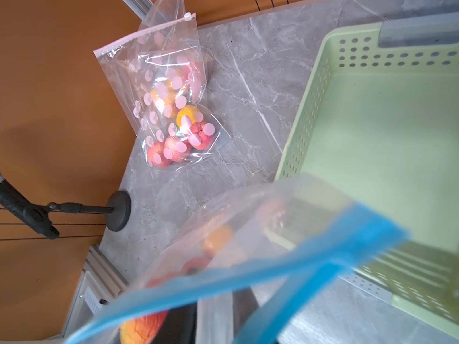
In a straight line, how far is the light green perforated basket @ (x=392, y=134) from the fingertips? No need to be exact. Answer in a sentence. It measures 33 cm.
